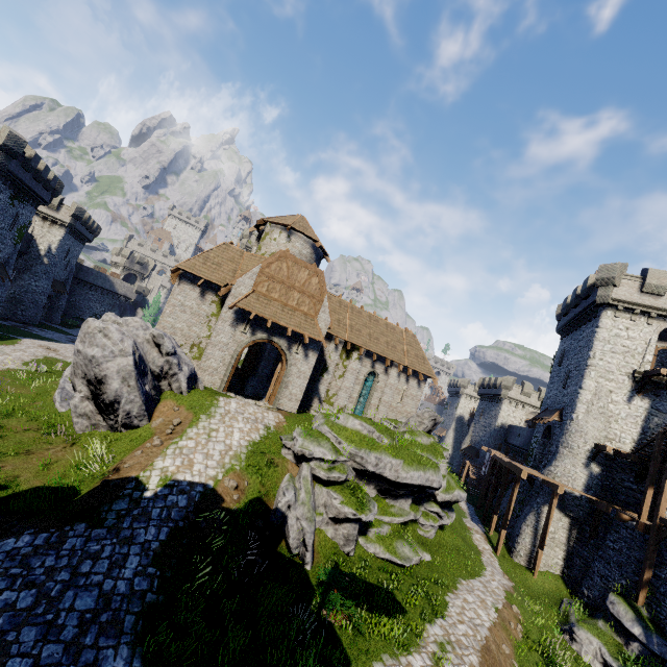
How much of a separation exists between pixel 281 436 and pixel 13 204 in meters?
36.8

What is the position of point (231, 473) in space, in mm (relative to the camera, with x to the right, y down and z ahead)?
(-3887, 5362, 12758)

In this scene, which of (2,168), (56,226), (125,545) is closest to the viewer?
(125,545)

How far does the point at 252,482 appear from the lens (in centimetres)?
1309

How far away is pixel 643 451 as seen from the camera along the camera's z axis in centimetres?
2300

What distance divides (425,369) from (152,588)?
2417cm

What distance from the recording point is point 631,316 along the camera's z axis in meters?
25.0

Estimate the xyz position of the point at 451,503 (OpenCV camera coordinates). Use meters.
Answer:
(8.07, 11.63, 22.77)

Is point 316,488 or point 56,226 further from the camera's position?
point 56,226

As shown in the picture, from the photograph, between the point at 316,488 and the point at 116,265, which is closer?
the point at 316,488

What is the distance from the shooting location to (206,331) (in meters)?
21.5

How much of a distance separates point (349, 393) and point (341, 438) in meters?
9.43

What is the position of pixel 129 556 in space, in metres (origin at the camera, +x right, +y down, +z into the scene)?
(-5.29, 5.78, 8.66)

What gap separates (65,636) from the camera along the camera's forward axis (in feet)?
21.9

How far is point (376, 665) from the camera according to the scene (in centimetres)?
927

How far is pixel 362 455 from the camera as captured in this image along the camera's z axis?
15.8 m

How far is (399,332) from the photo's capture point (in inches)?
1150

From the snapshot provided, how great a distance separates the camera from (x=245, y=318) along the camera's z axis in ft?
64.1

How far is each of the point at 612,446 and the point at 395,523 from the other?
58.3 ft

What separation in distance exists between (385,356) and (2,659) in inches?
916

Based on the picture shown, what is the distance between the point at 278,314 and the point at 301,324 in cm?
156

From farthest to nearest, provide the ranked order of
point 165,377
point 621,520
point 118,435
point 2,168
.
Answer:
point 2,168, point 621,520, point 165,377, point 118,435

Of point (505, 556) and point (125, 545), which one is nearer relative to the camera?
point (125, 545)
